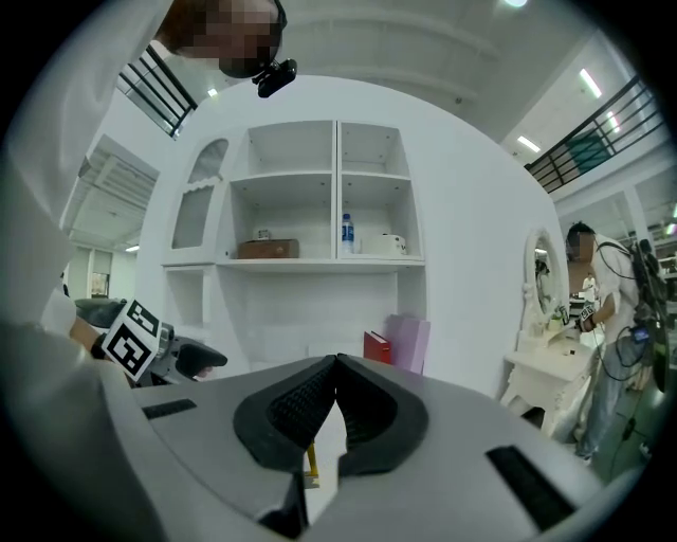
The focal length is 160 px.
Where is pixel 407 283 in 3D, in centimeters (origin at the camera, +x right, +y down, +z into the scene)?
(26.5, 4.3, 59.7)

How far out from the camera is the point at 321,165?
0.756 meters

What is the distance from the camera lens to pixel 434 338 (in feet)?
2.124

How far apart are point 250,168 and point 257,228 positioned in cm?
28.3

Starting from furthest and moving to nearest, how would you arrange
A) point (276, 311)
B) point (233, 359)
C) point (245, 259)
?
point (276, 311) > point (233, 359) > point (245, 259)

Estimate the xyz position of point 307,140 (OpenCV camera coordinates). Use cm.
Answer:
(-15.6, -63.1, 63.0)

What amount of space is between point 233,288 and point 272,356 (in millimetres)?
351

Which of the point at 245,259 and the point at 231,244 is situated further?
the point at 231,244

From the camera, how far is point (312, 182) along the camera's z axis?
1.783ft

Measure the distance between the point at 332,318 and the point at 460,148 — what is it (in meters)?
1.407

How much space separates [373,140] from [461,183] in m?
0.595

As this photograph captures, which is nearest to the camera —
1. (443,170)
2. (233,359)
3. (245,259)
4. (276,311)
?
(245,259)

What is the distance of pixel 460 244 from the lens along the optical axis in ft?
2.306

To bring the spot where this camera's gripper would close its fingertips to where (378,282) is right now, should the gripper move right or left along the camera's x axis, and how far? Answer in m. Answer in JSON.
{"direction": "right", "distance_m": 0.178}

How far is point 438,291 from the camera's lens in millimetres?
673

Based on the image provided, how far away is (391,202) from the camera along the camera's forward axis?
0.669 meters

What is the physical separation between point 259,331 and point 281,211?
575 millimetres

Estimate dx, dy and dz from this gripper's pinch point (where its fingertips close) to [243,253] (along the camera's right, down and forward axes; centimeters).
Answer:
(-33.1, -11.9, 40.5)

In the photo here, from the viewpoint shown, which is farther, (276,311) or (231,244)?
(276,311)

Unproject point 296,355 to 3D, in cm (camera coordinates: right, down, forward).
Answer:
(-19.3, 37.0, 65.4)

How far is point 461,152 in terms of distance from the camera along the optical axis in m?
0.799

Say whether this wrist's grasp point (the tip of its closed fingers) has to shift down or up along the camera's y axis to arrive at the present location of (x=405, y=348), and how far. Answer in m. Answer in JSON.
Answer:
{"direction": "down", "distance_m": 0.190}

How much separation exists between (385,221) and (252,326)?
795mm

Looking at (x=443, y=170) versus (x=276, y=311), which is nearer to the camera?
(x=276, y=311)

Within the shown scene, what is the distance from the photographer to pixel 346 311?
68.7cm

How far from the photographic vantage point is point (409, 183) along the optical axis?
0.517m

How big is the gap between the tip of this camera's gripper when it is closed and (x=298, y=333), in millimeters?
627
